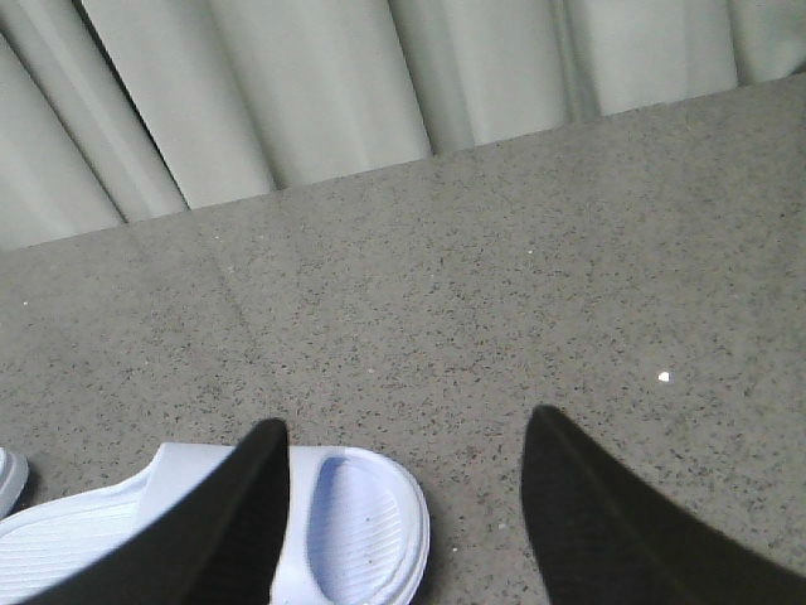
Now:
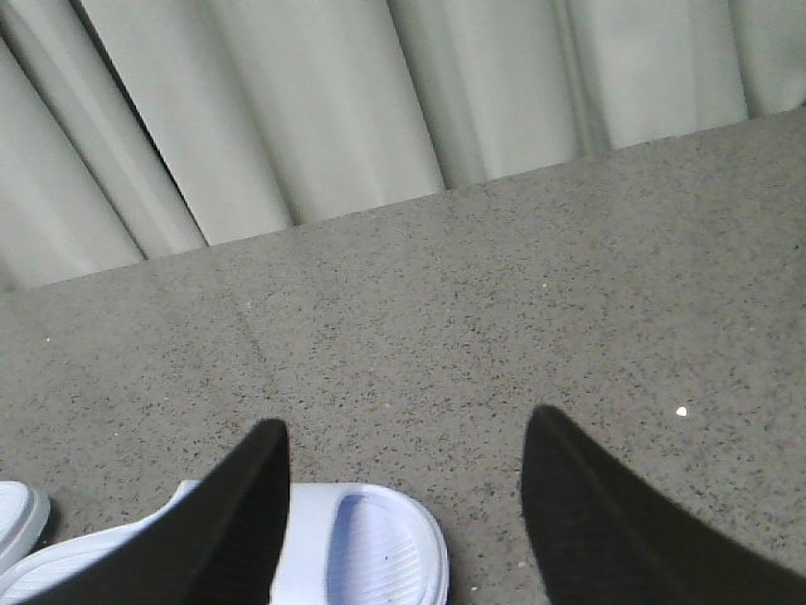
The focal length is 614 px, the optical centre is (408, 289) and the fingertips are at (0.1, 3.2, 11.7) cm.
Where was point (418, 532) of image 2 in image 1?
[400, 494]
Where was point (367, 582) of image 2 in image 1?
[348, 543]
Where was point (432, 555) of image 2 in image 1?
[414, 516]
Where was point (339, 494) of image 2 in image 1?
[321, 457]
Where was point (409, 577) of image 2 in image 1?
[390, 538]
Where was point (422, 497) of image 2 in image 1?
[404, 460]
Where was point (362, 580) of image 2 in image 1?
[343, 541]
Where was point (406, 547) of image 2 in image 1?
[387, 509]
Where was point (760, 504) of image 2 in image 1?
[738, 468]
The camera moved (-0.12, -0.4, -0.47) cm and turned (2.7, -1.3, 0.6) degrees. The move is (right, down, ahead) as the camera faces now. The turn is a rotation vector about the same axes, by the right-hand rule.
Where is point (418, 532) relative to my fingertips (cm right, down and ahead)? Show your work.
Match in image 1: (400, 494)
Lens distortion: small
Corrected for the turn = (400, 494) rotated by (-2.7, 1.3, -0.6) degrees = (416, 527)
Disparity in y = 527 − 532 = -5 px, too small to triangulate
Estimated depth ≈ 28.2 cm
Right of the camera = (x − centre x) × depth ÷ focal length = (418 − 408) × 28.2 ÷ 614 = 0.5 cm
Down from the camera = (y − centre y) × depth ÷ focal length = (532 − 289) × 28.2 ÷ 614 = 11.2 cm
Offset = (right, down, depth) − fingertips = (0.5, 11.2, 28.2) − (0.1, 3.2, 11.7) = (0.4, 8.0, 16.5) cm
Between the fingers? no
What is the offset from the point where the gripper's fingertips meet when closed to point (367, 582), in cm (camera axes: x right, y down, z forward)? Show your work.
Match in image 1: (348, 543)
Lens distortion: small
Corrected for the turn = (348, 543) rotated by (-2.7, 1.3, -0.6) degrees = (364, 578)
Disparity in y = 578 − 582 = -4 px, too small to triangulate
Estimated depth ≈ 28.2 cm
Right of the camera ≈ -1.9 cm
Down from the camera ≈ 13.3 cm
Offset = (right, down, depth) − fingertips = (-1.9, 13.3, 28.2) − (0.1, 3.2, 11.7) = (-2.0, 10.1, 16.5) cm
Between the fingers? no
